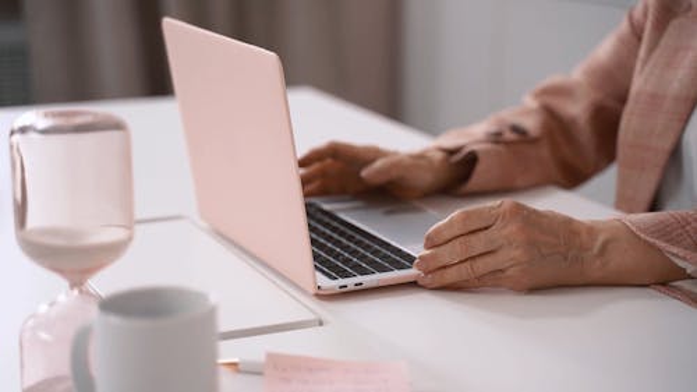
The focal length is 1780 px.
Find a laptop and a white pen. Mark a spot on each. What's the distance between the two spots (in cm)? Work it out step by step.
Laptop: at (271, 175), depth ≈ 152.1 cm
White pen: at (243, 364), depth ≈ 139.0 cm
Difference across the image ≈ 15.0 cm
Depth difference = 152.1 − 139.0 = 13.1 cm
Straight-line distance = √(difference across the image² + depth difference²) = √(15.0² + 13.1²) = 19.9 cm
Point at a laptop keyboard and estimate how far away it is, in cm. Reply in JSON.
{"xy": [350, 247], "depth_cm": 162.8}
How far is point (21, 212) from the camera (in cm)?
129.8
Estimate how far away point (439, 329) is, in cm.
147.3
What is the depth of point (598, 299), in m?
1.544
